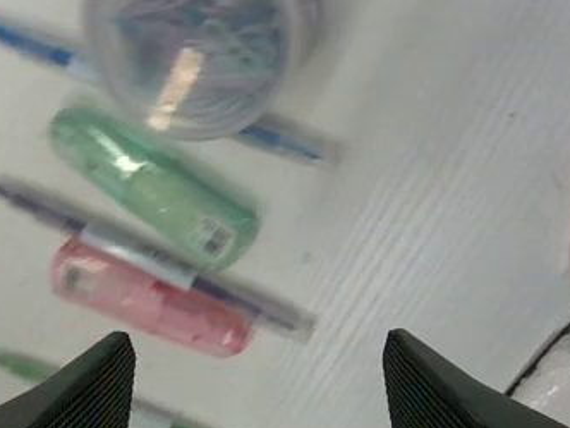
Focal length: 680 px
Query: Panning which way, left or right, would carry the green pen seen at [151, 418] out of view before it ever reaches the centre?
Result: right
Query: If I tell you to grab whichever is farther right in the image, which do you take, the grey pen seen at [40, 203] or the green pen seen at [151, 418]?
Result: the green pen
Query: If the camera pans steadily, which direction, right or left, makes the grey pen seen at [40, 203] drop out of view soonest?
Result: right
